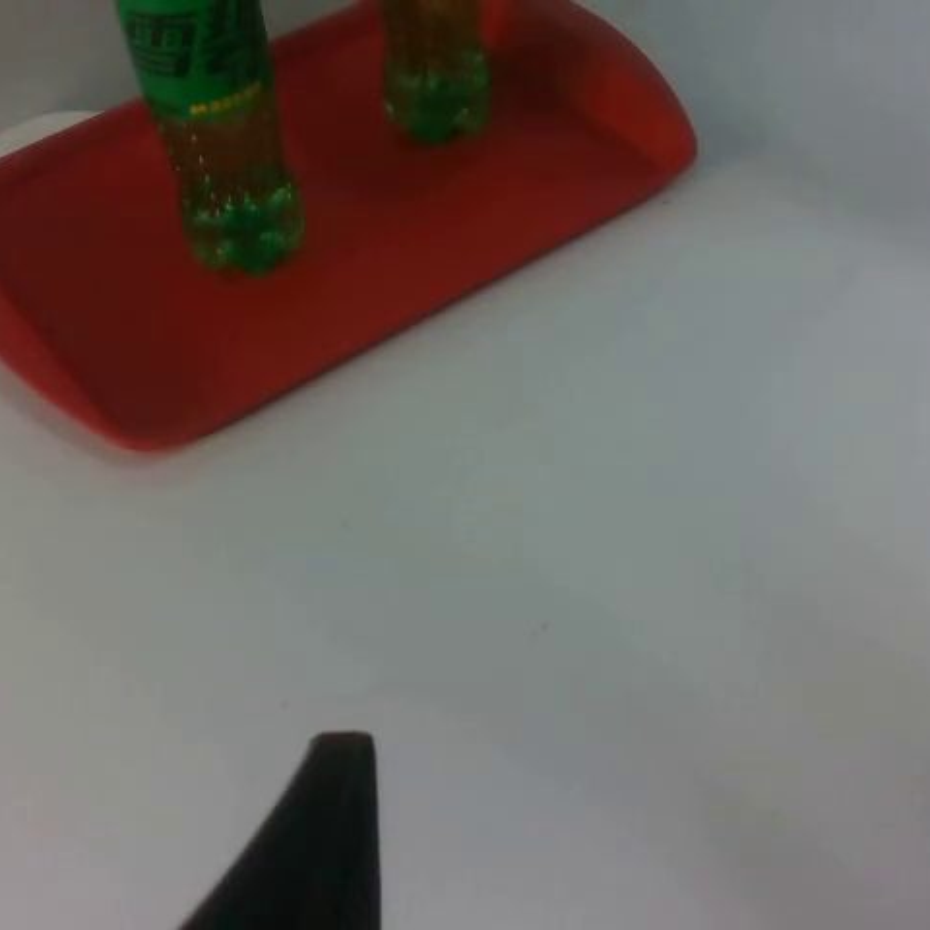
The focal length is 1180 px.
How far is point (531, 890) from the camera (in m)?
0.398
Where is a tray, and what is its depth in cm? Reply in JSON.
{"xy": [70, 270], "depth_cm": 62.5}
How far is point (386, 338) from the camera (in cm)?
57.3
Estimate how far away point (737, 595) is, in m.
0.464
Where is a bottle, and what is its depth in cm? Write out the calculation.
Location: (202, 66)
Opposite edges: (163, 142), (278, 116)
Span in pixels = sqrt((278 - 163)**2 + (142 - 116)**2) = 118 px
Real span ~ 5.5 cm
Depth = focal length * real span / span in pixels = 1180 * 5.5 / 118 = 55.0 cm
